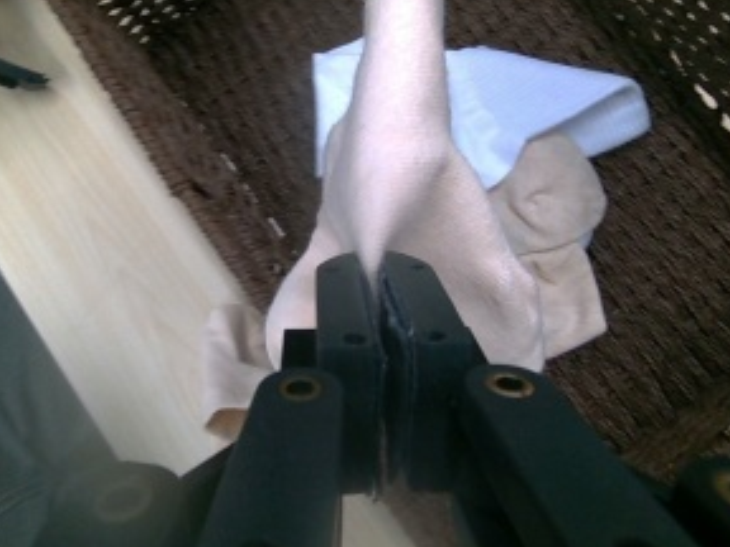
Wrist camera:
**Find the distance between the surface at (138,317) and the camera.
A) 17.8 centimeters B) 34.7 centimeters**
B) 34.7 centimeters

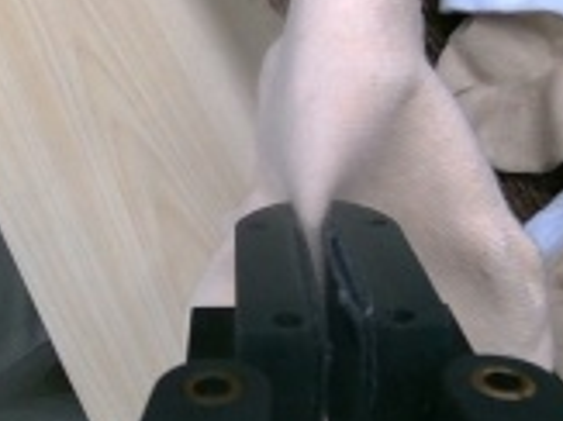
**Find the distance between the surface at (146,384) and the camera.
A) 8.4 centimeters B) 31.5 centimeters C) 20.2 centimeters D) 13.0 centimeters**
B) 31.5 centimeters

